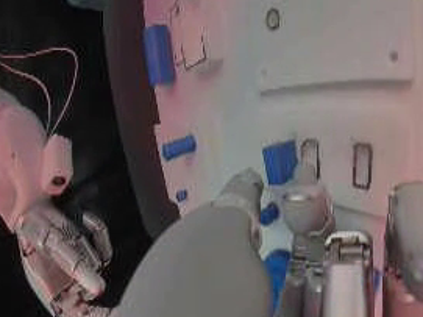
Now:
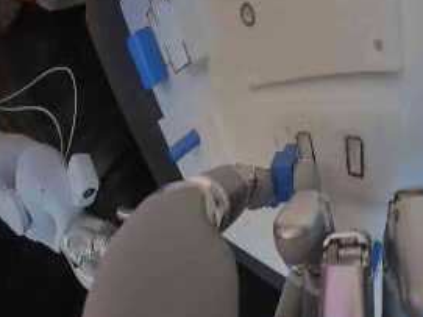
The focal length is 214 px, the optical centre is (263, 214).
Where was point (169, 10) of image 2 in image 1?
[195, 6]
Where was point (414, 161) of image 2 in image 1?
[420, 173]
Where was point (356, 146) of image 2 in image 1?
[365, 154]
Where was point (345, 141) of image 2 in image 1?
[354, 149]
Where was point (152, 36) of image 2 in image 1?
[168, 35]
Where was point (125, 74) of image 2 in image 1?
[129, 75]
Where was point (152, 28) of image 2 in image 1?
[170, 27]
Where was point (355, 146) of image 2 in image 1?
[363, 154]
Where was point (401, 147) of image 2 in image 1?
[408, 158]
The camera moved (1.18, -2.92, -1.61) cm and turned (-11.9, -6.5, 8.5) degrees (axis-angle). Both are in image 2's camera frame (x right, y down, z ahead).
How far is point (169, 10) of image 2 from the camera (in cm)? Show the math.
In image 1: (195, 6)
Lens distortion: too large to triangulate
Depth by eye ≈ 14.1 cm
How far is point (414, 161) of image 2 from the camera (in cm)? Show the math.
In image 1: (420, 173)
Lens distortion: too large to triangulate
Depth by eye ≈ 10.2 cm
